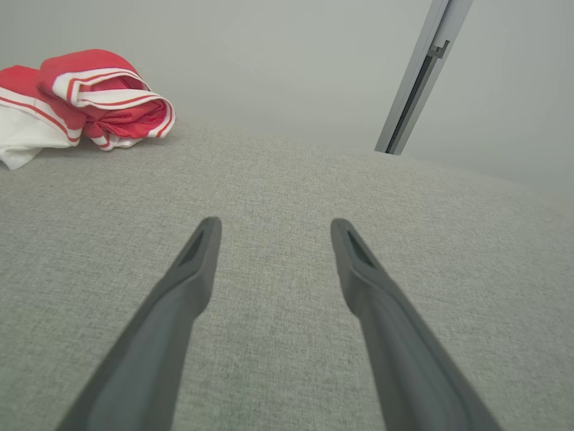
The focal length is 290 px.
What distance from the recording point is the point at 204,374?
0.151 meters

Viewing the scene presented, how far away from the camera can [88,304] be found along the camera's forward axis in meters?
0.168

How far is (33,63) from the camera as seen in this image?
0.649 meters

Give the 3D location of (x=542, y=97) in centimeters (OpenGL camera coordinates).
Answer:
(57.1, 26.4, -62.5)

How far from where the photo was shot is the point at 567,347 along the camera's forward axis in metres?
0.194

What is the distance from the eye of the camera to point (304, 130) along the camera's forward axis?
70.4 centimetres

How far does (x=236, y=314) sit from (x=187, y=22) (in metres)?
0.637

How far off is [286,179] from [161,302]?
0.779ft

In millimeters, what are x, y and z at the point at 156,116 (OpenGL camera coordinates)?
(-144, 110, -318)

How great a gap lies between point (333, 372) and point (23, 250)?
0.693ft

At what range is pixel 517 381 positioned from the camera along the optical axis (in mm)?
172

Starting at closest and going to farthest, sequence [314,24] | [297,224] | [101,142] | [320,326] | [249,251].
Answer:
[320,326] < [249,251] < [297,224] < [101,142] < [314,24]

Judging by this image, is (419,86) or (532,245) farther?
(419,86)

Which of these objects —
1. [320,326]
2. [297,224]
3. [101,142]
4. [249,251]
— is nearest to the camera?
[320,326]

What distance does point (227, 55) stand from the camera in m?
0.617

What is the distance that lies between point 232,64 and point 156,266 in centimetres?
56.7

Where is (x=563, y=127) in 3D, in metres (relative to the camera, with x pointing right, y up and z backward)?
(0.653, 0.208, -0.660)

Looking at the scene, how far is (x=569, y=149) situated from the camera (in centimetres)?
69.0

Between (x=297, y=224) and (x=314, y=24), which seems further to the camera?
(x=314, y=24)

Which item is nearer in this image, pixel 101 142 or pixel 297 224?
pixel 297 224

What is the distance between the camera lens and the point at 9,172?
9.84 inches

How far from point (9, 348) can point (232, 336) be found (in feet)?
0.374

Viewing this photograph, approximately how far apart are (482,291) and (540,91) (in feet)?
2.169
